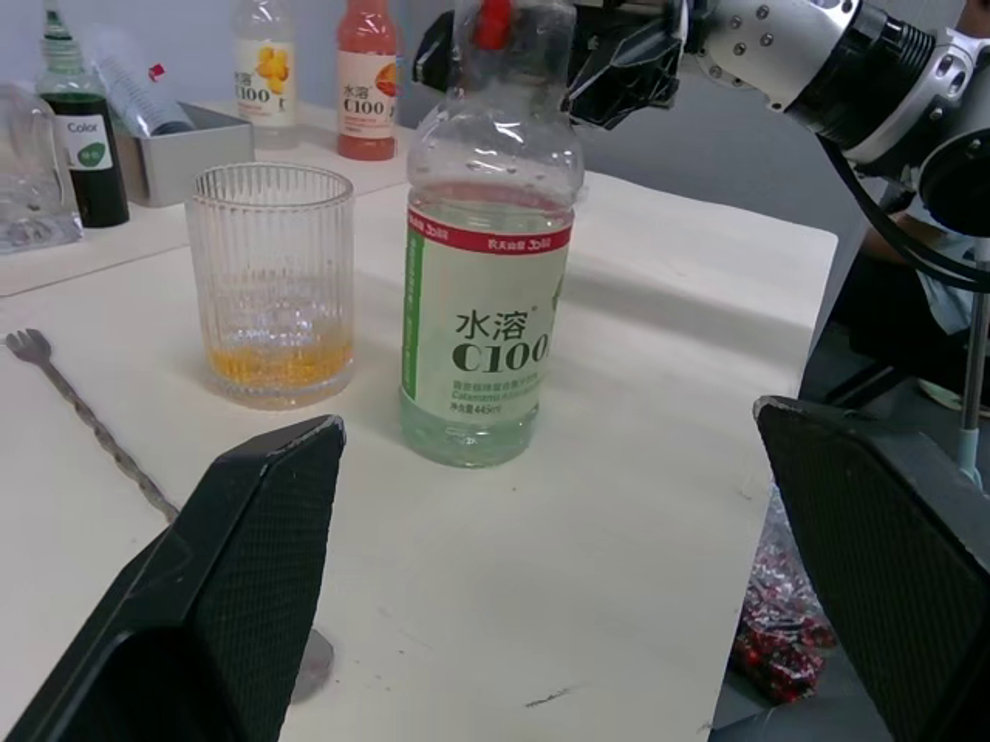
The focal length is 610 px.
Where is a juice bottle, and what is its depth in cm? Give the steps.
Pixel: (365, 31)
Endpoints: (339, 80), (398, 80)
Span in pixels = 398 - 339 = 59 px
Actual span ≈ 6.0 cm
Depth = focal length * actual span / span in pixels = 610 * 6.0 / 59 = 62.0 cm
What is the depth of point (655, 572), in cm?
21.9
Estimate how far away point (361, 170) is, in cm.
61.8
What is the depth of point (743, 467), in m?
0.28
